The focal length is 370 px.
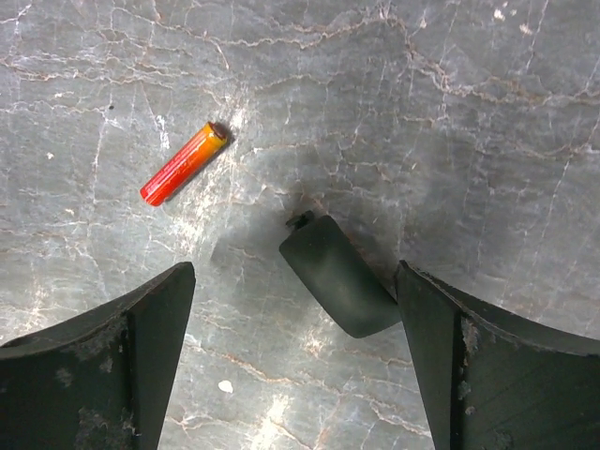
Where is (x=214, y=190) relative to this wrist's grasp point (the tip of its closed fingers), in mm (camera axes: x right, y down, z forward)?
(-34, -33, 7)

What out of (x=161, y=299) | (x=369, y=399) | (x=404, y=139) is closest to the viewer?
(x=161, y=299)

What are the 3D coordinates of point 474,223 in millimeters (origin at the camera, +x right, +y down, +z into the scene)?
(69, -1, 144)

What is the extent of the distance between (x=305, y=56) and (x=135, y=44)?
70 mm

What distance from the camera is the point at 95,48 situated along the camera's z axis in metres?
0.150

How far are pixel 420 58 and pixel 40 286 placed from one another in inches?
8.00

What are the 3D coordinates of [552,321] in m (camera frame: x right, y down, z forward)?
(0.104, 0.039, 0.148)

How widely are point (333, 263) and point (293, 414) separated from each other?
3.45 inches

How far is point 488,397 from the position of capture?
79mm

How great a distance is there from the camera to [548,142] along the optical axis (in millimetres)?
133

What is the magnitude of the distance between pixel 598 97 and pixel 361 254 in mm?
101

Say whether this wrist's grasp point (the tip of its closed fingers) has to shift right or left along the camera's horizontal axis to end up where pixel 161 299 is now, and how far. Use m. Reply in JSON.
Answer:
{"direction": "left", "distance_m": 0.041}

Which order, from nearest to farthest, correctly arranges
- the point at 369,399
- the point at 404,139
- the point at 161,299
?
the point at 161,299 → the point at 404,139 → the point at 369,399

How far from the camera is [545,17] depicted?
124 millimetres

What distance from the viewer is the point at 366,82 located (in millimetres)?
137

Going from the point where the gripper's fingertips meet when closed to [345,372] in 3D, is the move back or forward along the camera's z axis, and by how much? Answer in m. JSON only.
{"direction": "forward", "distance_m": 0.019}

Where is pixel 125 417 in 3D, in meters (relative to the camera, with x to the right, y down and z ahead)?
(-0.043, 0.048, 0.090)

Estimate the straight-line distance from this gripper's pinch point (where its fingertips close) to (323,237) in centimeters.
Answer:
2.0

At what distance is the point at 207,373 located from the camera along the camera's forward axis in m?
0.180

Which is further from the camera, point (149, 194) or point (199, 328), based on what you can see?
point (199, 328)

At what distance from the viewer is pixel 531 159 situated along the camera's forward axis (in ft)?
0.443

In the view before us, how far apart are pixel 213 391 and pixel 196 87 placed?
0.468 ft

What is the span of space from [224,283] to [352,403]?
8.2 centimetres

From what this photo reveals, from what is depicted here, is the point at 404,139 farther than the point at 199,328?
No

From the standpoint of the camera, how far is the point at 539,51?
0.415 ft

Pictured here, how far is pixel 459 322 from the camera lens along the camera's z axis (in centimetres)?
9.2
